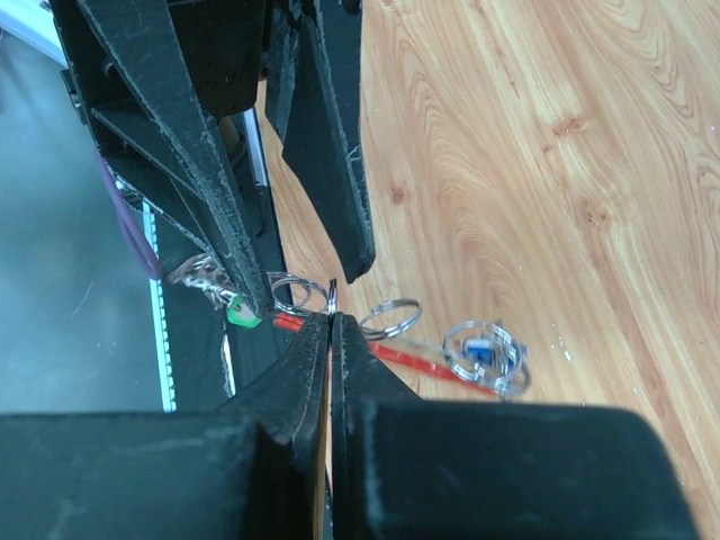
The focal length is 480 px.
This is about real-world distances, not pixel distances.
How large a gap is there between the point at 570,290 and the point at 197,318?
1.068 ft

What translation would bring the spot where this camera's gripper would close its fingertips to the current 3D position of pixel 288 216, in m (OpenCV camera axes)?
(-0.053, -0.068, 0.308)

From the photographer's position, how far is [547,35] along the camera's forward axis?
0.48m

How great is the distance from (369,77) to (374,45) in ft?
0.13

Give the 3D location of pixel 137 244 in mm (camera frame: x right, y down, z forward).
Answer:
(-217, -25, 458)

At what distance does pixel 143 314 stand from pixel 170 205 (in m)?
0.33

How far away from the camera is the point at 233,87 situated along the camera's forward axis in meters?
0.17

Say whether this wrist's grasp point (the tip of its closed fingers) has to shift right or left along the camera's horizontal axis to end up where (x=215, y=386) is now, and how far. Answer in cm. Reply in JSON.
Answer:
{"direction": "left", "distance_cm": 11.1}

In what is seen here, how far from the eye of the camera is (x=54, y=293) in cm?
45.5

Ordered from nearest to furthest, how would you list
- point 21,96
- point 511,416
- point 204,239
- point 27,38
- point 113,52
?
1. point 511,416
2. point 113,52
3. point 204,239
4. point 27,38
5. point 21,96

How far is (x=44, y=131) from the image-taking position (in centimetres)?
51.0

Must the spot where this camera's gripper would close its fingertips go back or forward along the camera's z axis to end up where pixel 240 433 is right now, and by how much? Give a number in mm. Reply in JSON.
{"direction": "back", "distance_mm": 113}

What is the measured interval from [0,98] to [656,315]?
0.71 metres

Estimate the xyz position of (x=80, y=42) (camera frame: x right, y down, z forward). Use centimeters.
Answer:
(-7.5, -6.1, 12.3)

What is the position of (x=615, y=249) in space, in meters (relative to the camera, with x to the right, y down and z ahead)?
(0.215, -0.018, 0.419)

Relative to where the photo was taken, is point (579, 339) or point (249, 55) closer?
point (249, 55)

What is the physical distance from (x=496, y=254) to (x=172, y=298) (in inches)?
11.65

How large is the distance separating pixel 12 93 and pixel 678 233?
2.295 ft

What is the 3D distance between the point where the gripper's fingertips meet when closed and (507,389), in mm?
292

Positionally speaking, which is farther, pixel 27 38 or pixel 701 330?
pixel 701 330

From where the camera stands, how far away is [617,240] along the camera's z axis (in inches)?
16.55

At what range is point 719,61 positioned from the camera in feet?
1.49

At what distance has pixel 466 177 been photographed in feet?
1.47

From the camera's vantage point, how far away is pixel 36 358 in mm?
440

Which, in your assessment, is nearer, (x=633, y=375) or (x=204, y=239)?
(x=204, y=239)

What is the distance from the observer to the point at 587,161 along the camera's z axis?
44.2 cm

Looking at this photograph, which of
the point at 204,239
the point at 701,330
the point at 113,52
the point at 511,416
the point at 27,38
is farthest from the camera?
the point at 701,330
